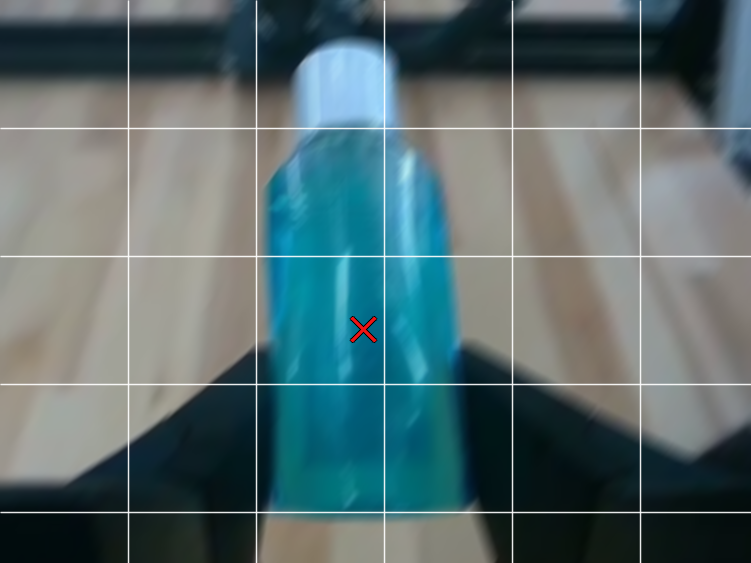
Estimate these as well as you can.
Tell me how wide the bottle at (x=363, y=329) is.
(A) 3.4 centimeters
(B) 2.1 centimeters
(A) 3.4 centimeters
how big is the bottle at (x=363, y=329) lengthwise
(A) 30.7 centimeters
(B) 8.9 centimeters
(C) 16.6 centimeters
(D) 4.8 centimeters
(B) 8.9 centimeters
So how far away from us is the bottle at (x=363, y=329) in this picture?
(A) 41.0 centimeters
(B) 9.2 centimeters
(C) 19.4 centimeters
(B) 9.2 centimeters
